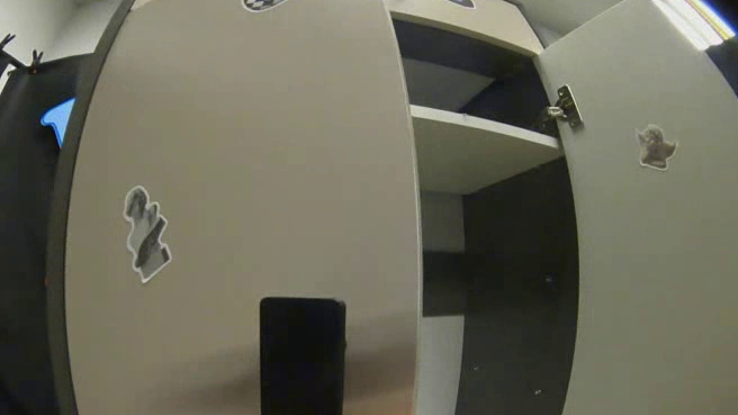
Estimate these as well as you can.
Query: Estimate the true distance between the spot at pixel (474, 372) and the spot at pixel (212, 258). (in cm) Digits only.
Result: 48.8
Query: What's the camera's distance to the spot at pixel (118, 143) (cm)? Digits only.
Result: 21.5
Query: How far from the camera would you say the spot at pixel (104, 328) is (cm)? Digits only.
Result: 17.7
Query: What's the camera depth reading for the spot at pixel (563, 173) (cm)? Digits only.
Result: 38.0
